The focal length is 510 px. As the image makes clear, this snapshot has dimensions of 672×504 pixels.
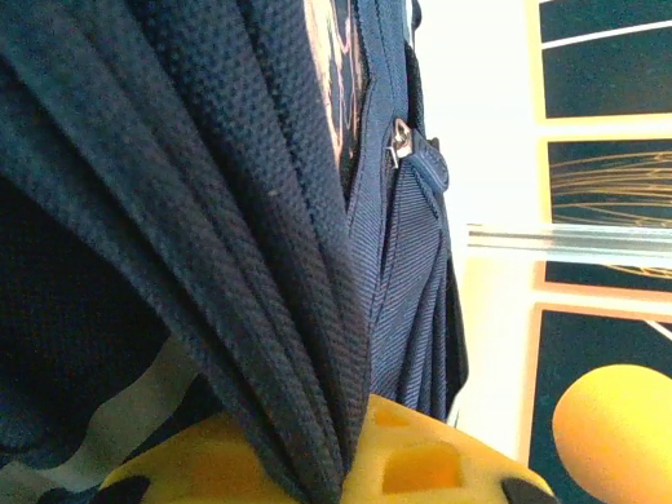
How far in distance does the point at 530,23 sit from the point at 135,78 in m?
0.47

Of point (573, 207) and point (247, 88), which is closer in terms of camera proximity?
point (247, 88)

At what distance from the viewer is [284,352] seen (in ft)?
0.20

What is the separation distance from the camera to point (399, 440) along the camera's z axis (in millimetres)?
75

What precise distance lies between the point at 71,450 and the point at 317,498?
4.1 cm

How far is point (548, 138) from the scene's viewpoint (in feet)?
1.92

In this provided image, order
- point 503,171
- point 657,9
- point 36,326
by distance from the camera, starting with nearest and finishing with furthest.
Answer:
point 36,326 → point 657,9 → point 503,171

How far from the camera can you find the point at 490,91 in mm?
528

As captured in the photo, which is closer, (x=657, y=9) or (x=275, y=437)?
(x=275, y=437)

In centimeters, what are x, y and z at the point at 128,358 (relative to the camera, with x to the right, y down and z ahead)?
(-3.3, 1.7, 7.9)

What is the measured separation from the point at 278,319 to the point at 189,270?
0.01 m

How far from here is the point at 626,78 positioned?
0.48m

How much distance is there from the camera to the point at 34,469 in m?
0.07

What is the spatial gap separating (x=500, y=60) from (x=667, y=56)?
0.14m

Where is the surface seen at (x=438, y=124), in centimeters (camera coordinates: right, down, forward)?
(11.8, -14.7, 59.4)

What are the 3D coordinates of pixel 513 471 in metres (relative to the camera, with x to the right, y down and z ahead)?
(0.023, 0.028, 0.068)

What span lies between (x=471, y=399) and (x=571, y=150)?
370 mm

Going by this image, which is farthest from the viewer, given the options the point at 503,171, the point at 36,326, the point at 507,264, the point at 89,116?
the point at 507,264

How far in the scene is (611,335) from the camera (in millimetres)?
725

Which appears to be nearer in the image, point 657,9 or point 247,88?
point 247,88

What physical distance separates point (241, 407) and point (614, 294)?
797 mm

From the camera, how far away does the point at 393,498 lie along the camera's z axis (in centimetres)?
6.2

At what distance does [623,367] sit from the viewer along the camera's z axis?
2.315ft
